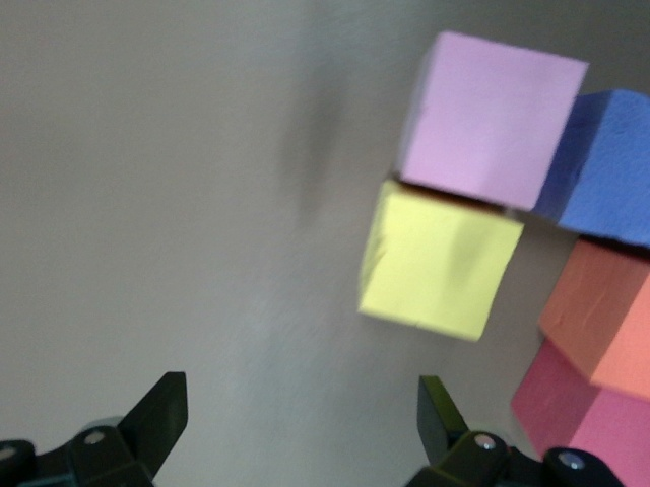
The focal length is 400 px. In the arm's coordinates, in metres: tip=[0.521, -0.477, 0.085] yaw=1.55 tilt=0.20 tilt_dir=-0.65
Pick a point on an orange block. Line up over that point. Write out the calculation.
Orange block: at (594, 319)
Going straight down, the gripper lands at: (329, 305)
Error right in the image ~ 0.141 m
Error up in the image ~ 0.014 m (as if seen from straight overhead; perspective puts the point's pixel below the landing spot)
Image right, in the arm's axes = (cos(yaw), sin(yaw)) = (cos(1.55), sin(1.55)) = (0.021, 1.000)
Image up, in the arm's axes = (-sin(yaw), cos(yaw)) = (-1.000, 0.021)
Move = error right * image right + error up * image up = 0.141 * (0.021, 1.000) + 0.014 * (-1.000, 0.021) = (-0.011, 0.141) m
Goal = tip + move = (0.521, -0.477) + (-0.011, 0.141) = (0.510, -0.336) m
Distance to move = sqrt((-0.011)**2 + 0.141**2) = 0.141 m
Lined up before moving (within 0.02 m)? 0.141 >= 0.02, so no
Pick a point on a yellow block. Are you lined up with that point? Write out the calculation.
Yellow block: at (439, 251)
Going straight down, the gripper lands at: (329, 305)
Error right in the image ~ 0.059 m
Error up in the image ~ 0.053 m
Image right, in the arm's axes = (cos(yaw), sin(yaw)) = (cos(1.55), sin(1.55)) = (0.021, 1.000)
Image up, in the arm's axes = (-sin(yaw), cos(yaw)) = (-1.000, 0.021)
Move = error right * image right + error up * image up = 0.059 * (0.021, 1.000) + 0.053 * (-1.000, 0.021) = (-0.052, 0.060) m
Goal = tip + move = (0.521, -0.477) + (-0.052, 0.060) = (0.469, -0.417) m
Distance to move = sqrt((-0.052)**2 + 0.060**2) = 0.079 m
Lined up (within 0.02 m)? 0.079 >= 0.02, so no
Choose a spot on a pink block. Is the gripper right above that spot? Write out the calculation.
Pink block: at (495, 106)
Going straight down, the gripper lands at: (329, 305)
Error right in the image ~ 0.079 m
Error up in the image ~ 0.117 m
Image right, in the arm's axes = (cos(yaw), sin(yaw)) = (cos(1.55), sin(1.55)) = (0.021, 1.000)
Image up, in the arm's axes = (-sin(yaw), cos(yaw)) = (-1.000, 0.021)
Move = error right * image right + error up * image up = 0.079 * (0.021, 1.000) + 0.117 * (-1.000, 0.021) = (-0.115, 0.081) m
Goal = tip + move = (0.521, -0.477) + (-0.115, 0.081) = (0.406, -0.396) m
Distance to move = sqrt((-0.115)**2 + 0.081**2) = 0.141 m
Lined up (within 0.02 m)? 0.141 >= 0.02, so no
